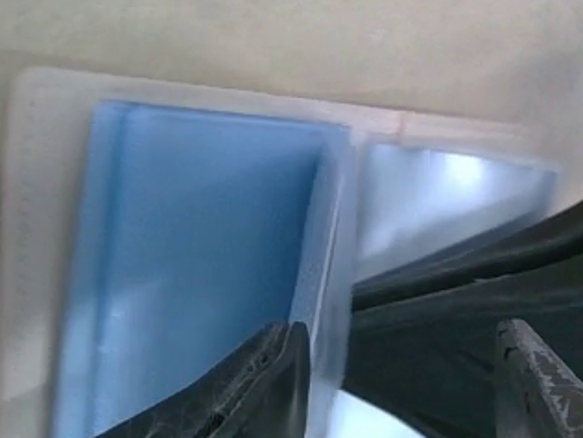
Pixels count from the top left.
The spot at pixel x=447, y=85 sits 9.2 inches from the camera.
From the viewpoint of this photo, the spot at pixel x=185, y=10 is 6.9 inches away.
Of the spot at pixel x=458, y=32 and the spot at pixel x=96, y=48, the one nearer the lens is the spot at pixel x=96, y=48.
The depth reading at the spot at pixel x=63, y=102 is 6.4 inches.
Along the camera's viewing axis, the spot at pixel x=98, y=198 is 6.8 inches out.
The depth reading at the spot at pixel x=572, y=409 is 3.7 inches.
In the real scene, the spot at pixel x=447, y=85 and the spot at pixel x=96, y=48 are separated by 4.3 inches, point to point.
